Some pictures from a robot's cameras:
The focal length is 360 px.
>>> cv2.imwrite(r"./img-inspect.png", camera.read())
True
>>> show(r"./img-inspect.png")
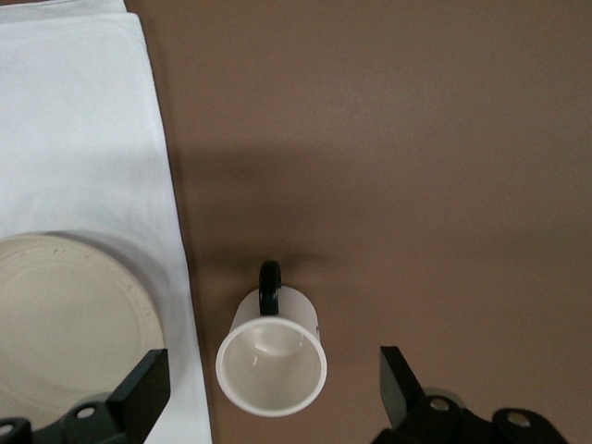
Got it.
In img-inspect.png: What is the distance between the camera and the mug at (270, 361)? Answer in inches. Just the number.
15.2
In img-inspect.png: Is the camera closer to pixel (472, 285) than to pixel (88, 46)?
no
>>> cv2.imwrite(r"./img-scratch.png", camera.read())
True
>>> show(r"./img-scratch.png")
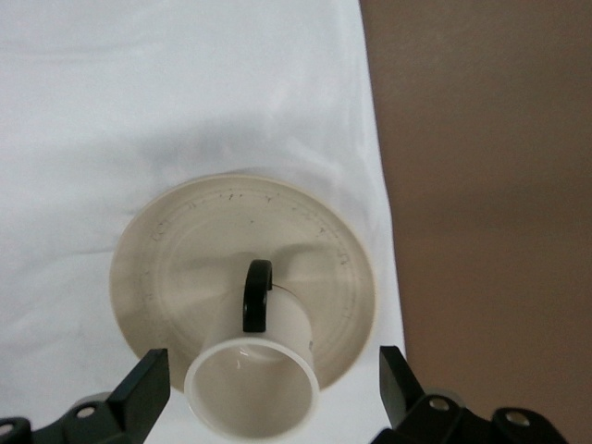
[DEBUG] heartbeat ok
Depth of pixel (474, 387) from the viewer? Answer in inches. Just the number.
14.0
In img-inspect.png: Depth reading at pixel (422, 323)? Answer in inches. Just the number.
15.0
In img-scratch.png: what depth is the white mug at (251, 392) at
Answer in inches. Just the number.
12.5
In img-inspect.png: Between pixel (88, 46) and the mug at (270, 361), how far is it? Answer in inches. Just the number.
13.9
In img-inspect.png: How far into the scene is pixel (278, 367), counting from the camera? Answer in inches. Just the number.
14.9
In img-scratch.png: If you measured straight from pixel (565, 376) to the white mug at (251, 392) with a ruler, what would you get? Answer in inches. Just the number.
12.0
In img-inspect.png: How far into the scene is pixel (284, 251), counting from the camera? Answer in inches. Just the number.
14.3
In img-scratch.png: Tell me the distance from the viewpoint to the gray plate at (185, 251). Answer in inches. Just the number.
12.1
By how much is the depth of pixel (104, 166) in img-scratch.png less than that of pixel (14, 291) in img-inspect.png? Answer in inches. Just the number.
3.0
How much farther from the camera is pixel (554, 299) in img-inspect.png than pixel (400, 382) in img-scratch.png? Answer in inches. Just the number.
10.0
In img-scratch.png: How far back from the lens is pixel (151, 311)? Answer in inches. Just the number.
12.7
